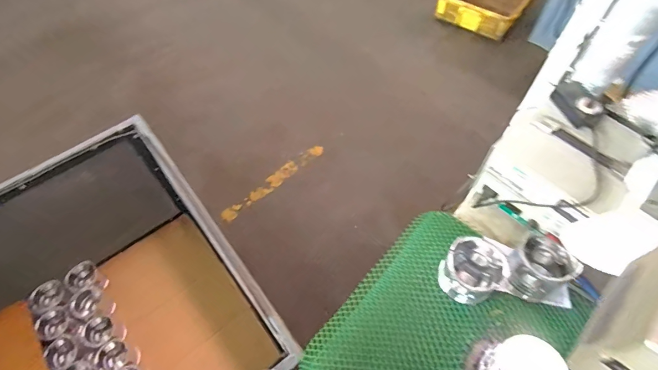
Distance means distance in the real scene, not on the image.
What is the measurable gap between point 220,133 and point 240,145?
121 millimetres

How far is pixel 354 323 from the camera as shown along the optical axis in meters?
0.626

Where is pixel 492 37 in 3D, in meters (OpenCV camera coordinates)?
(0.855, -0.772, 1.981)

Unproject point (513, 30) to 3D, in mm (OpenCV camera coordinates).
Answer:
(968, -812, 1980)

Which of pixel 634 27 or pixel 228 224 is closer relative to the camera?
pixel 634 27

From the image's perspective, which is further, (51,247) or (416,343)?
(51,247)

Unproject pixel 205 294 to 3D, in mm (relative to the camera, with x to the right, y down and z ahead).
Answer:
(-396, 353, 1209)

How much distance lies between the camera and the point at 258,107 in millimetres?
2067

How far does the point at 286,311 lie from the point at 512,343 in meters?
1.003

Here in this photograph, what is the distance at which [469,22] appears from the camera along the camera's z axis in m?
2.013

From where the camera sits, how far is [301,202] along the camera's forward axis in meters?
1.537

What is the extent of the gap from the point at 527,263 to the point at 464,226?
13.3cm

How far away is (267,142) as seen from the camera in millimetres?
1886

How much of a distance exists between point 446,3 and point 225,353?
1.977 meters

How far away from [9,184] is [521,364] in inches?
43.30

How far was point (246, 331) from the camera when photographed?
1.138 meters

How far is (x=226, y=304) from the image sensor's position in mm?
1188

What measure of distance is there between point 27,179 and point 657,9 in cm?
129.3

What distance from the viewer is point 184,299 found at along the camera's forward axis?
1204mm

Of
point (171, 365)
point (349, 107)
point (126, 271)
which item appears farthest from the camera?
point (349, 107)

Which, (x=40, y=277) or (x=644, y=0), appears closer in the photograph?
(x=644, y=0)

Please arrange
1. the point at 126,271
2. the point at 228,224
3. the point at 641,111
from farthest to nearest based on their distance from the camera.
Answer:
the point at 228,224
the point at 126,271
the point at 641,111

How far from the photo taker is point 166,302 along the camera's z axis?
1199 mm
